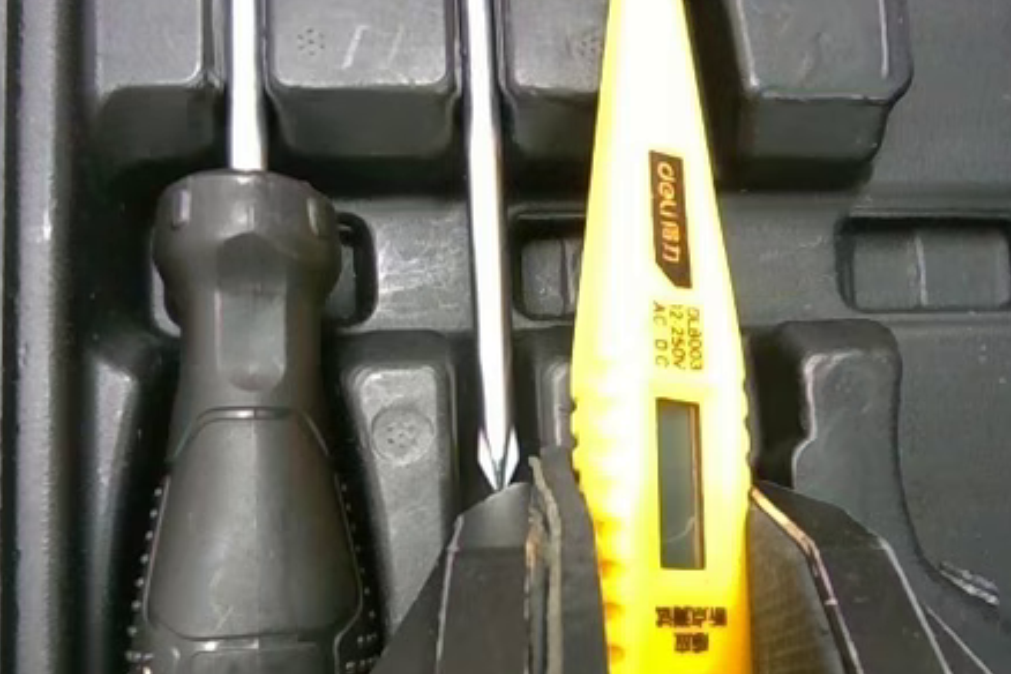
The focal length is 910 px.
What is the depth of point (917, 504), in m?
0.123
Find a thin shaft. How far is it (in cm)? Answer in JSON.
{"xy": [474, 197], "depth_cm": 11.2}
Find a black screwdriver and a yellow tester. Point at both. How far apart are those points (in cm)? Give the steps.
Black screwdriver: at (234, 545), depth ≈ 9.4 cm
Yellow tester: at (649, 268), depth ≈ 9.6 cm
Difference in the image plane ≈ 5.2 cm
Depth difference = 9.6 - 9.4 = 0.2 cm
Distance = √(difference in the image plane² + depth difference²) = √(5.2² + 0.2²) = 5.2 cm
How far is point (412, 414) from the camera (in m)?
0.105
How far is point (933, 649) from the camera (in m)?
0.067
